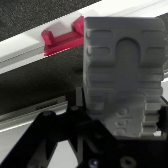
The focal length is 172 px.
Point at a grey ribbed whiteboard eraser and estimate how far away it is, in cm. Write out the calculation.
Location: (125, 62)
Edges: (83, 76), (163, 77)
Span in the image = sqrt((163 - 83)**2 + (77 - 76)**2) = 80 px
Physical span ~ 5.8 cm
Distance = focal length * physical span / span in the image = 172 * 5.8 / 80 = 12.5 cm
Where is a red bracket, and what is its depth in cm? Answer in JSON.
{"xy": [63, 40], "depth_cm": 46.4}
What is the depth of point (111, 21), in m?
0.119
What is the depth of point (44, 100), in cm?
217.7
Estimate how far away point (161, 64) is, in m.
0.121
